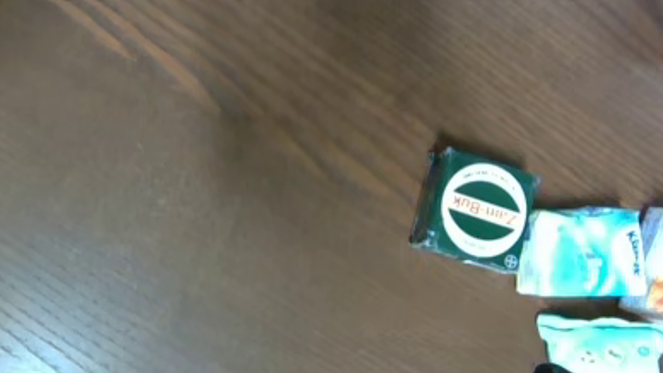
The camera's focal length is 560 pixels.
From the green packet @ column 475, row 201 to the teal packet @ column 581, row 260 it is 0.07 m.
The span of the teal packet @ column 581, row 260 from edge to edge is 0.07 m.
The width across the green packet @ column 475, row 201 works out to 0.06 m.
